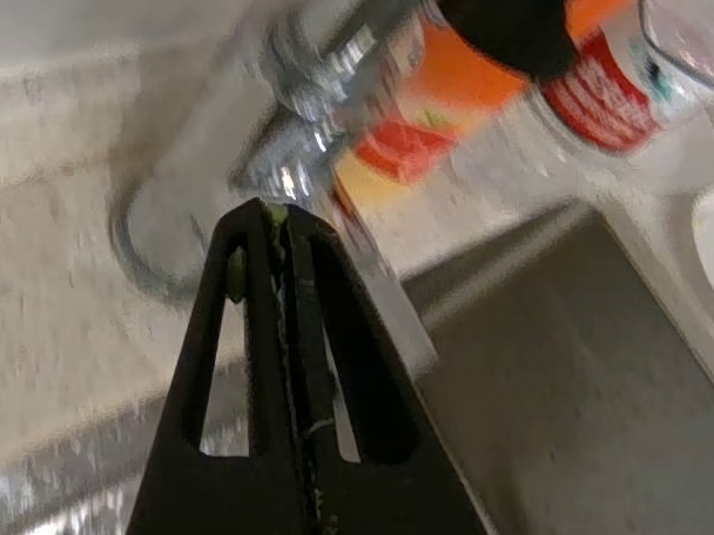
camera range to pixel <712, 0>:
0.28m
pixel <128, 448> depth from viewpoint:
0.25m
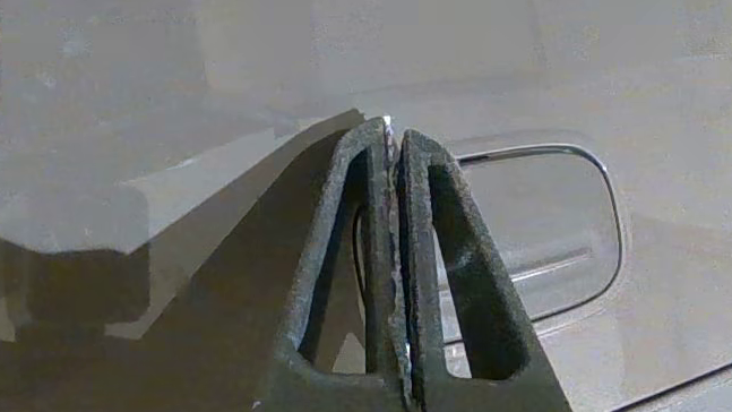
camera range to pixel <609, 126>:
0.19m
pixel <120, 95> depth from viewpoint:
0.15m
